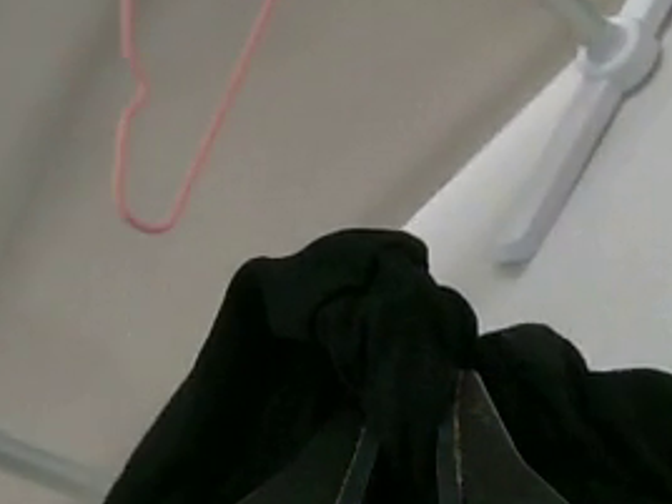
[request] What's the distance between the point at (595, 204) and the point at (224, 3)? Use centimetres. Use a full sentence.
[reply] The point at (224, 3) lies at a distance from the point at (595, 204) of about 30.9 centimetres.
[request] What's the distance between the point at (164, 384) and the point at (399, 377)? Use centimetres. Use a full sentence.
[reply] The point at (399, 377) lies at a distance from the point at (164, 384) of about 83.7 centimetres.
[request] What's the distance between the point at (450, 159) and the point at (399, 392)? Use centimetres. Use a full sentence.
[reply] The point at (399, 392) lies at a distance from the point at (450, 159) of about 74.0 centimetres.
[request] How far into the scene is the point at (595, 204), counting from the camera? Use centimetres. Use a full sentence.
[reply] From where the picture was taken, the point at (595, 204) is about 69.1 centimetres away.
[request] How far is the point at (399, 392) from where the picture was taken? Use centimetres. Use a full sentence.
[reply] The camera is separated from the point at (399, 392) by 13.2 centimetres.
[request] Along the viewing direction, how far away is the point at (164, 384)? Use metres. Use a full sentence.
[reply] The point at (164, 384) appears at a camera distance of 0.949 metres.
